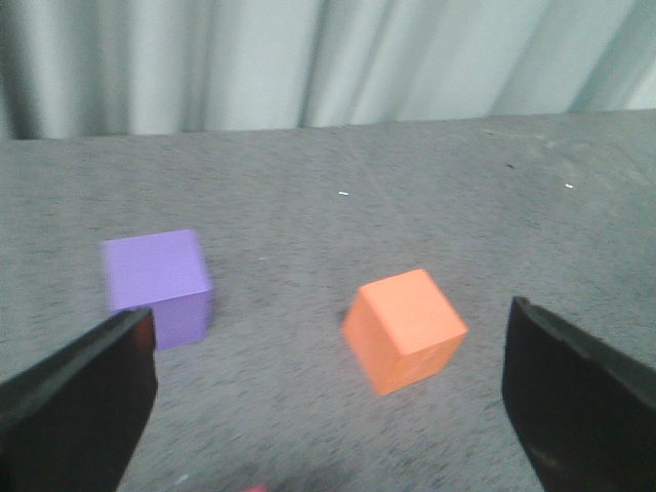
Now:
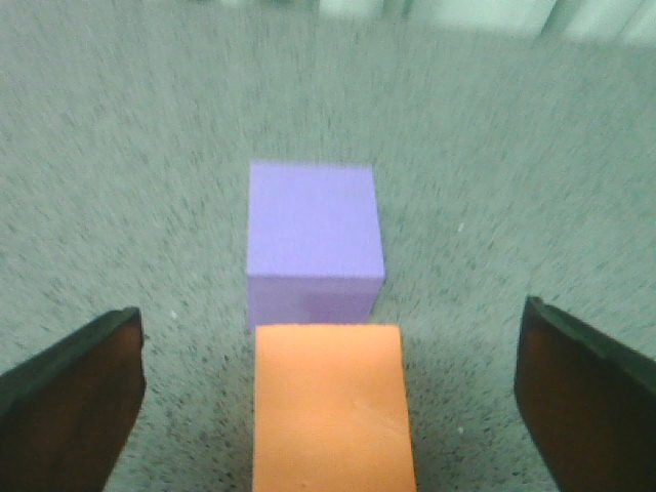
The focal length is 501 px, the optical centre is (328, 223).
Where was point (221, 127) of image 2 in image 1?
[69, 228]
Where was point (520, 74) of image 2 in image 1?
[287, 155]
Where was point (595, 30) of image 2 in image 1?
[332, 119]
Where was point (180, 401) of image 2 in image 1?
hidden
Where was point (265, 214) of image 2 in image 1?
[118, 268]
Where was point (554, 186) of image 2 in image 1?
[320, 221]
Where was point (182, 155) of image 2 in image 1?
[41, 253]
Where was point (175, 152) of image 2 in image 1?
[34, 252]
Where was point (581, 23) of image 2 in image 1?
[322, 116]
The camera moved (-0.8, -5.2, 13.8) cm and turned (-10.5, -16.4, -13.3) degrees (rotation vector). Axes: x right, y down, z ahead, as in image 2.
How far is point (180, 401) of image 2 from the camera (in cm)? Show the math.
Same point in image 1: hidden, so can't triangulate
Estimated depth: about 23.4 cm
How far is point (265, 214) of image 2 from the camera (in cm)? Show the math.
Same point in image 1: (118, 268)
Lens distortion: small
Without the rotation = (118, 268) rotated by (10.5, 16.4, 13.3) degrees = (277, 146)
Disparity in y = 146 - 214 = -68 px
Pixels from centre = 146 - 223 = -77 px
Depth = (focal length * move down - pixels from centre * move ahead) / disparity = (501 * (-5.2) - (-77) * 13.8) / (-68) = (-2605.2 - (-1062.6)) / (-68) = -1542.6 / (-68) = 22.7 cm
